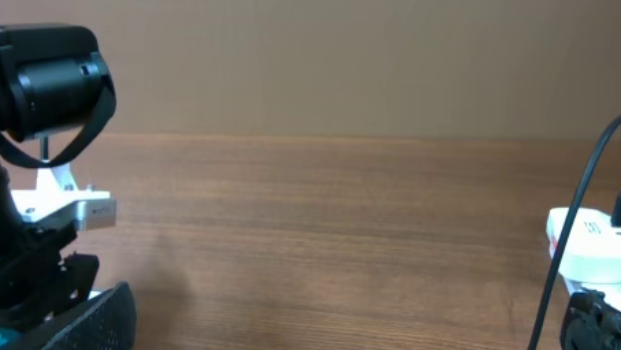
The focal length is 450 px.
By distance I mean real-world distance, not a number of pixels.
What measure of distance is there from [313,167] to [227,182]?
108 millimetres

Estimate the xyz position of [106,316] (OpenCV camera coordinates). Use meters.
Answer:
(-0.038, 0.027, 0.089)

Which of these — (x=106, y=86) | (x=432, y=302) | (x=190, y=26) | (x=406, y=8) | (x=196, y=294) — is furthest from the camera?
(x=190, y=26)

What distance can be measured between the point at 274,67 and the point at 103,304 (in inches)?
22.35

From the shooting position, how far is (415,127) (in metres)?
0.628

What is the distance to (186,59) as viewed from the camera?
2.134 feet

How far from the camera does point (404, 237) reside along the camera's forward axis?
42.7 cm

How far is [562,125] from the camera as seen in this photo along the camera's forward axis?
0.580m

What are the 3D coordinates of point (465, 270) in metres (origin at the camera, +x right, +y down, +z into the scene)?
(0.135, 0.082, 0.378)

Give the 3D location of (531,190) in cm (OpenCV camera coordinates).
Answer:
(24.8, 1.8, 47.8)

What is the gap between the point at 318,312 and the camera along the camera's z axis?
35.5 centimetres

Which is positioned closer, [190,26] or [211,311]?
[211,311]

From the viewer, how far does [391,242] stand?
16.64 inches

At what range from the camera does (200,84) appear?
26.18 inches

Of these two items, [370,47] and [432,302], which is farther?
[370,47]

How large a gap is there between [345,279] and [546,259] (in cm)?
17.9

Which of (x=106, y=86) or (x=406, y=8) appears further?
(x=406, y=8)

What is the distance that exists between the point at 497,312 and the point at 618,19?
41.4 centimetres

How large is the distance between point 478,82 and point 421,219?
0.240 metres

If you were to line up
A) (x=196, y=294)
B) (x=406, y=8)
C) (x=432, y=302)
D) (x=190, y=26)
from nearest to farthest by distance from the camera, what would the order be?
(x=432, y=302)
(x=196, y=294)
(x=406, y=8)
(x=190, y=26)

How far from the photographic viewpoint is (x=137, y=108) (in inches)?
27.94

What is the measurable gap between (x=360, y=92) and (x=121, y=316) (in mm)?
555

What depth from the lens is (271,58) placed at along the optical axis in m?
0.622
